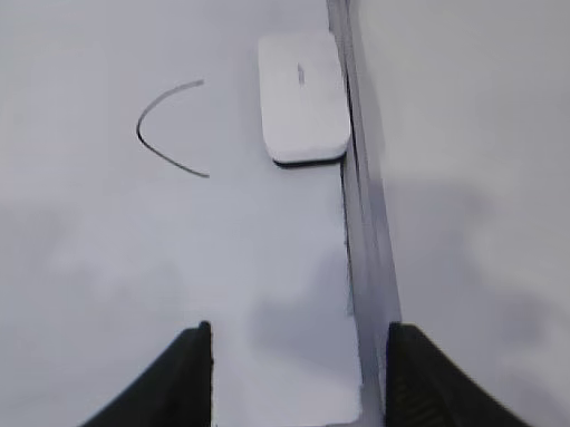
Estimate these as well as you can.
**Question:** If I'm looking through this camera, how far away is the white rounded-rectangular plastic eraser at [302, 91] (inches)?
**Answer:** 15.5 in

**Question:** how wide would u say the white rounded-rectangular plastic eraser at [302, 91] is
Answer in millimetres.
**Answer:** 60 mm

